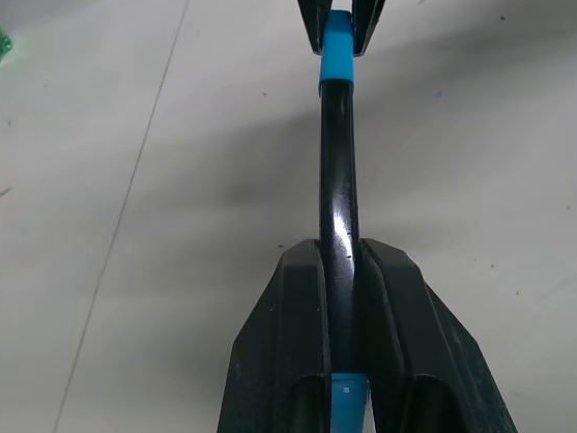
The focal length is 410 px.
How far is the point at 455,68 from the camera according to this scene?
0.220 meters

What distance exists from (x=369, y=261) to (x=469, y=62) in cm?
18.4

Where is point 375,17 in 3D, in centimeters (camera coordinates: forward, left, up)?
(12.0, -2.6, 5.9)

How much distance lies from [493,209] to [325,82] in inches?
4.04

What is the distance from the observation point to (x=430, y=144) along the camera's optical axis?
7.87 inches

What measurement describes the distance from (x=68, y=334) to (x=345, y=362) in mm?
187

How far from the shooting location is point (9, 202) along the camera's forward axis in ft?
0.970

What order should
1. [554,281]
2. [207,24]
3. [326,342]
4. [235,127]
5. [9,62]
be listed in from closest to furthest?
[326,342] → [554,281] → [235,127] → [207,24] → [9,62]

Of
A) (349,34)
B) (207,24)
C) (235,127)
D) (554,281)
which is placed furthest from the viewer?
(207,24)

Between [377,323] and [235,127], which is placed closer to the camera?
[377,323]

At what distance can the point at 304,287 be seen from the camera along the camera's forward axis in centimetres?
7.3

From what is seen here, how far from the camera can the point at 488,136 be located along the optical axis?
7.56 inches

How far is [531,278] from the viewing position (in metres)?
0.154

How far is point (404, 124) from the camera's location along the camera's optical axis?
0.211 metres

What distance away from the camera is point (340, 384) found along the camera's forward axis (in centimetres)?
7.9

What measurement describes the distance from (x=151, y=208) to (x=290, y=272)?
0.610 ft

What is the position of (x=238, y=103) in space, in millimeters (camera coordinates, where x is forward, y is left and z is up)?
(269, 32, 74)

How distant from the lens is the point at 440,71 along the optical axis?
0.223 metres

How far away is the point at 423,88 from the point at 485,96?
0.032 meters

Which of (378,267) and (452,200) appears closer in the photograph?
(378,267)

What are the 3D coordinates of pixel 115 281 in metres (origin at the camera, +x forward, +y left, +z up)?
(0.223, 0.093, -0.035)

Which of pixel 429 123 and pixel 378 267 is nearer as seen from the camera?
pixel 378 267

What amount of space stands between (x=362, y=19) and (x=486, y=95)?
0.117 meters
